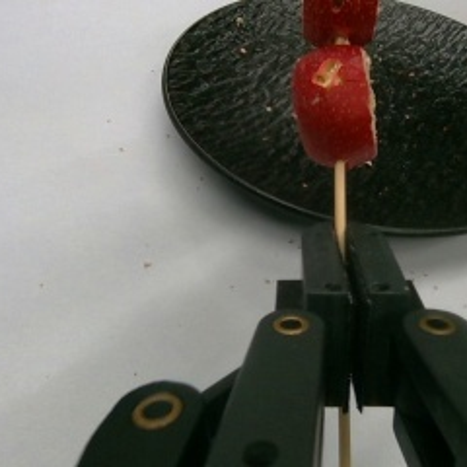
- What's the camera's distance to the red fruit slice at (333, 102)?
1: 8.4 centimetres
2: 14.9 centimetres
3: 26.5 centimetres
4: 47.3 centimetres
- 1
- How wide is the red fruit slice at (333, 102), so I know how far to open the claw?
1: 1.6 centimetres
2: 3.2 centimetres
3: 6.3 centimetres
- 1
